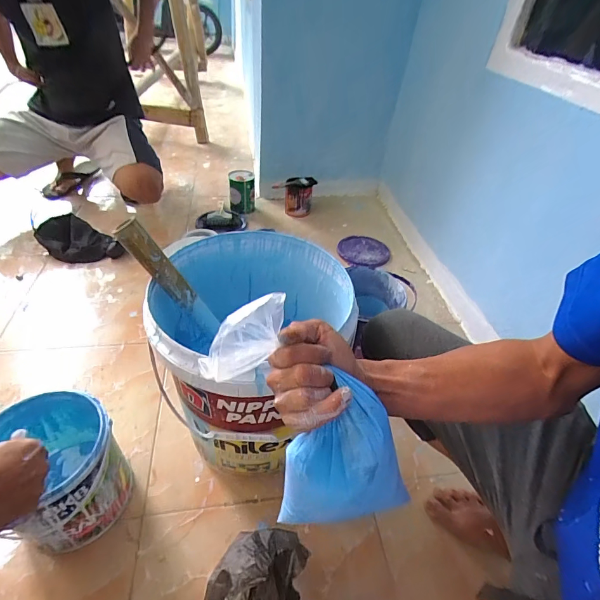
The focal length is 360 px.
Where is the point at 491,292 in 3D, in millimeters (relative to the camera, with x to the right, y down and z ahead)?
(539, -22, 1025)

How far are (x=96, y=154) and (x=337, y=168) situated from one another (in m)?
0.919

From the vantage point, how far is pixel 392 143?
5.076 ft

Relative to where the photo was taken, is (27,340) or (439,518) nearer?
(439,518)

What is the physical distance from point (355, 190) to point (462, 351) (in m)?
1.344

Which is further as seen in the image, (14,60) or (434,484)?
(14,60)

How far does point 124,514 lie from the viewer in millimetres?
636

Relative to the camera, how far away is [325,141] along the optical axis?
4.497 ft

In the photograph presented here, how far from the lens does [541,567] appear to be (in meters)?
0.384

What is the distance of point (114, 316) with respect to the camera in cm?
98.5

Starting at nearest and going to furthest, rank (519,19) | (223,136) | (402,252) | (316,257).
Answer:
(316,257), (519,19), (402,252), (223,136)

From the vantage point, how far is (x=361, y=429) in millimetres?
315

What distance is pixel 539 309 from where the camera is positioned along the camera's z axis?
974 millimetres

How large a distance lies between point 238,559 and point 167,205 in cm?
131.9

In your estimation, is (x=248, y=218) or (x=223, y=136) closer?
(x=248, y=218)

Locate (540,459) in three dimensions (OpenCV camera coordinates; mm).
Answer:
(293, 195, 446)

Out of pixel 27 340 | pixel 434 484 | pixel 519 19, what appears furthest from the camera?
pixel 27 340

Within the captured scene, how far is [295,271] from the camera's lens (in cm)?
69.2

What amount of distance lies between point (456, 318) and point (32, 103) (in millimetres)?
1571

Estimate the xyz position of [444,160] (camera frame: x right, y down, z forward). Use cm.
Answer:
(56.6, -54.9, 143.1)

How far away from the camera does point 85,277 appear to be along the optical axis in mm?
1094

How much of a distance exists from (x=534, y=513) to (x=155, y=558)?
21.96 inches

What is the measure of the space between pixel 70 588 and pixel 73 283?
0.783 m
